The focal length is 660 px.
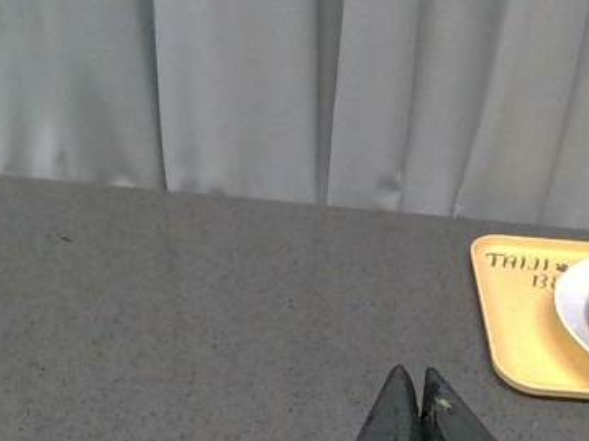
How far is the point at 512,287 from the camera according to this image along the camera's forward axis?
611 millimetres

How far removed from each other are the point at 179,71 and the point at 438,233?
32.1 cm

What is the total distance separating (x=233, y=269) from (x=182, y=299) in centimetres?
6.5

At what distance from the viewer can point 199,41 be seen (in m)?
0.68

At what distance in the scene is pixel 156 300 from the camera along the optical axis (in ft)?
1.92

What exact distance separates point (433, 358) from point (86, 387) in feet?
0.89

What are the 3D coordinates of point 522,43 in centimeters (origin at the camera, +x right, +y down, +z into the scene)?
(21.6, -16.7, 61.6)

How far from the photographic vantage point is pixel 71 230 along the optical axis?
0.69 metres

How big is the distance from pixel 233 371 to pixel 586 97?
0.44 m

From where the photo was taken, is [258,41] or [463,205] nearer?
[258,41]

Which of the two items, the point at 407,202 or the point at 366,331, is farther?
the point at 407,202

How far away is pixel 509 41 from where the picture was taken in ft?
2.03

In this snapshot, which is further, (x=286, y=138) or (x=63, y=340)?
(x=286, y=138)

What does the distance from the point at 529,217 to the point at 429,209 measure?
0.367ft

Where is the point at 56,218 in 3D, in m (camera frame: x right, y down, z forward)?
(-0.250, -0.001, 0.713)

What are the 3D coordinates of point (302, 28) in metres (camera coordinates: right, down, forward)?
(0.009, -0.185, 0.651)

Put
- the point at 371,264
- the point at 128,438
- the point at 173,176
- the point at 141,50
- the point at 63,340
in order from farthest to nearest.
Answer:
the point at 173,176 > the point at 141,50 > the point at 371,264 > the point at 63,340 > the point at 128,438

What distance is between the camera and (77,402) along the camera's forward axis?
1.561 feet

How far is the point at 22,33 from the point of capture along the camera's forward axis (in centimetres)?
72.1

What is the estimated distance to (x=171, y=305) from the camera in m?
0.58

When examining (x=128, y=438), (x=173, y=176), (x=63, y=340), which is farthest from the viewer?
(x=173, y=176)

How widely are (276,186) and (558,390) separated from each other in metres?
0.39

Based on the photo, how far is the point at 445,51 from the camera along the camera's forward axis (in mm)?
647
